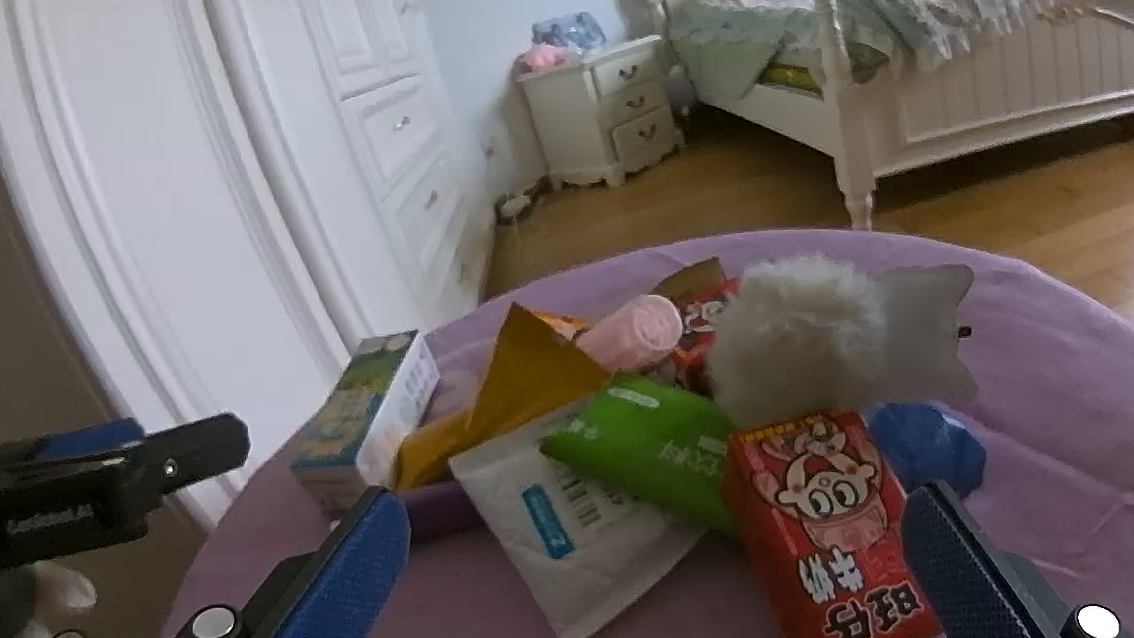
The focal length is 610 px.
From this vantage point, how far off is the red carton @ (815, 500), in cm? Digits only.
16.1

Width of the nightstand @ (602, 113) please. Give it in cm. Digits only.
63.2

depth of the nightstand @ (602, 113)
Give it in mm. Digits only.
2549

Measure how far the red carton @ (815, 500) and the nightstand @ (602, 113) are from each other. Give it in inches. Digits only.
102.1

